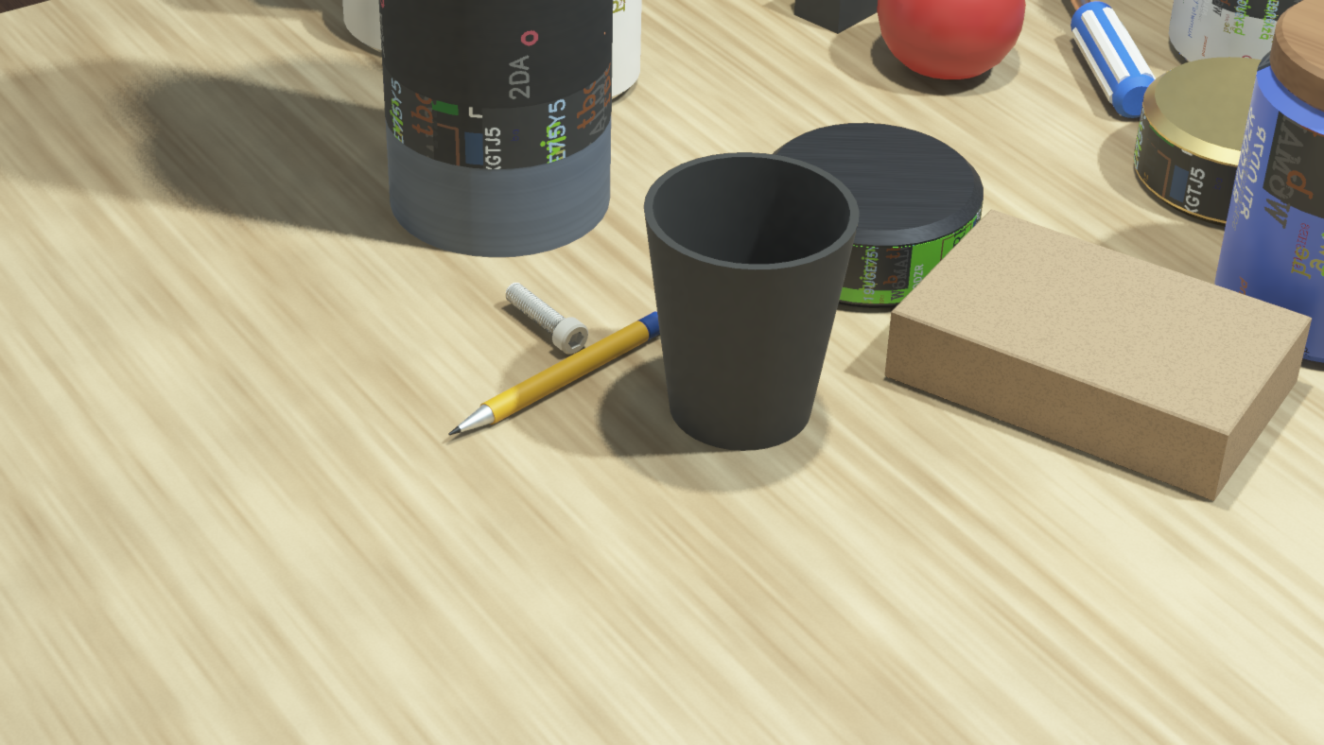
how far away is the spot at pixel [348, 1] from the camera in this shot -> About 40.3 inches
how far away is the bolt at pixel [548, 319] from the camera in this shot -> About 33.6 inches
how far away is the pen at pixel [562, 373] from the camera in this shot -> About 32.7 inches
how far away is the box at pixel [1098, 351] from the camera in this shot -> About 31.9 inches
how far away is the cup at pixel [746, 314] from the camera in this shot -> About 30.1 inches
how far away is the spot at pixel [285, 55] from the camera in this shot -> About 40.3 inches
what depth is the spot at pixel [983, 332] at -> About 32.2 inches
